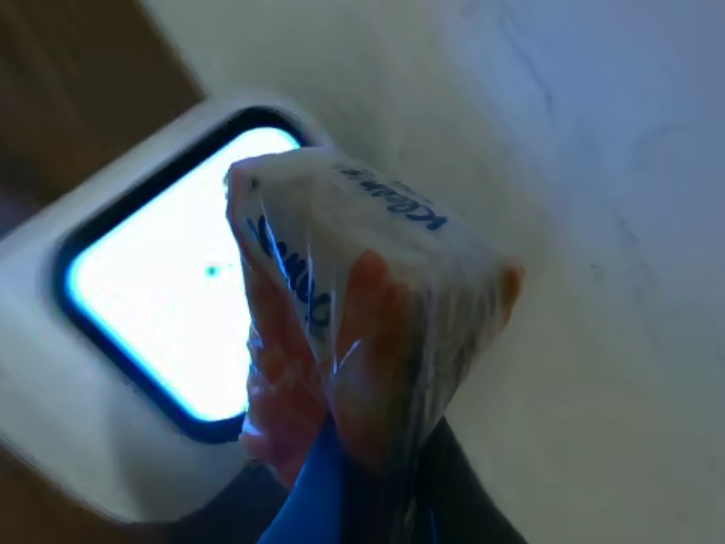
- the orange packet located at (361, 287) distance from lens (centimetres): 7.0
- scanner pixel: (26, 384)
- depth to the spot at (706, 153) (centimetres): 14.9
